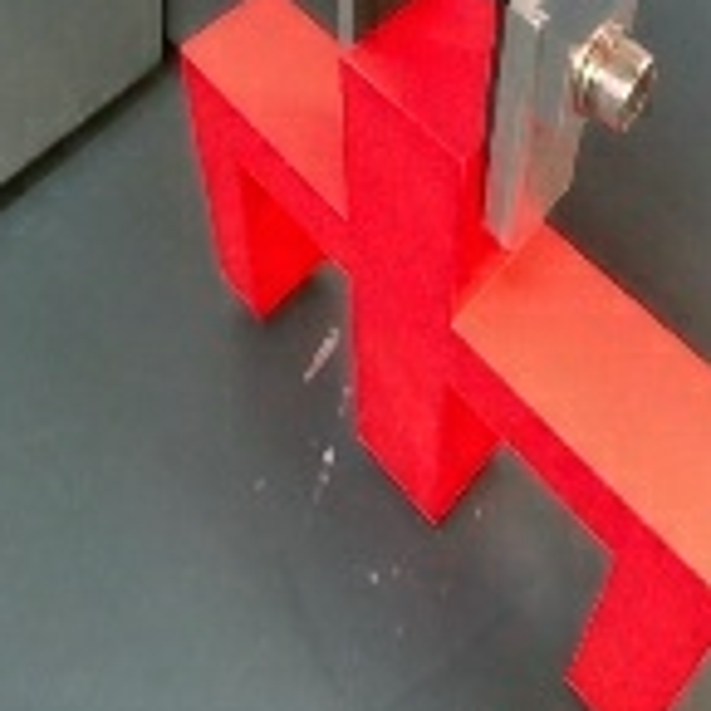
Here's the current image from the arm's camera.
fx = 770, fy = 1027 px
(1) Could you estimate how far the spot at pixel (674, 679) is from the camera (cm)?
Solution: 15
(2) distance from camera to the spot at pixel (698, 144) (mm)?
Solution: 203
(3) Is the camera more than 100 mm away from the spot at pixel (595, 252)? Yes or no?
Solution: yes
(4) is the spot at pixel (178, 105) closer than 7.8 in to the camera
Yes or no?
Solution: no
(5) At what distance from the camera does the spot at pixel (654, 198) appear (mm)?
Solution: 209
